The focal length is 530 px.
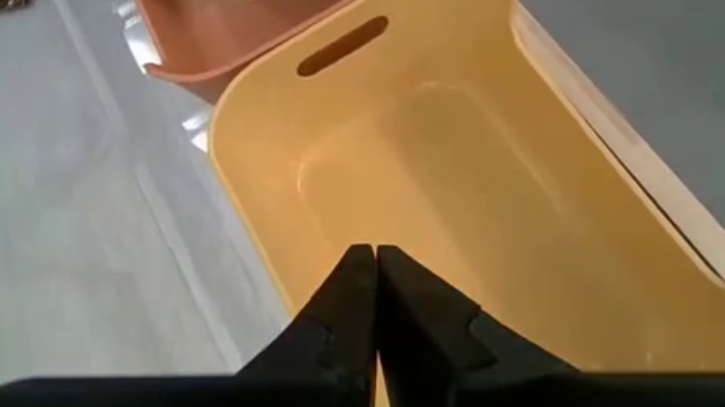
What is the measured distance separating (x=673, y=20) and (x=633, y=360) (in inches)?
48.54

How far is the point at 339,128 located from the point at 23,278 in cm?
20.3

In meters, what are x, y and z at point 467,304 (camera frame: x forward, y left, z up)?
(0.080, -0.015, -0.015)

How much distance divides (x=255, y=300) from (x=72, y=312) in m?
0.107

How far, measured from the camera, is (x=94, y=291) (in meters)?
0.287

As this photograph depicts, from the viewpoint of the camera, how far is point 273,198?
10.12 inches

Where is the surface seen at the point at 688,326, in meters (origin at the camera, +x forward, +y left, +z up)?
(0.216, -0.126, -0.048)

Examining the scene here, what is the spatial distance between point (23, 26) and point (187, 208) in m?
0.193

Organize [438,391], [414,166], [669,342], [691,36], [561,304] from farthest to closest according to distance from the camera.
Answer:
[691,36] → [414,166] → [561,304] → [669,342] → [438,391]

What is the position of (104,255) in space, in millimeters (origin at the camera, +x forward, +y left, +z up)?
(292, 147, -30)

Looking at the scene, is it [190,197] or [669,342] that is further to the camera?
[190,197]

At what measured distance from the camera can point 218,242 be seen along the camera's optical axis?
0.286 metres

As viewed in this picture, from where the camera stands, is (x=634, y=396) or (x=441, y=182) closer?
(x=634, y=396)

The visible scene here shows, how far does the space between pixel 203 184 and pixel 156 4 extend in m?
0.108

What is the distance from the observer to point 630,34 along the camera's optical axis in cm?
121.6

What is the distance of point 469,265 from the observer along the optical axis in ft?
0.865

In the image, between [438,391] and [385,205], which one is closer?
[438,391]

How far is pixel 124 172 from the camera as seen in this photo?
304 millimetres

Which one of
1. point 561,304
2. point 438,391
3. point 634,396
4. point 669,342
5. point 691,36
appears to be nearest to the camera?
point 634,396

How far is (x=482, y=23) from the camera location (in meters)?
0.239

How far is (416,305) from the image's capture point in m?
0.078

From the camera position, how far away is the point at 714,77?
3.821ft

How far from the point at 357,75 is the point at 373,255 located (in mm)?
170
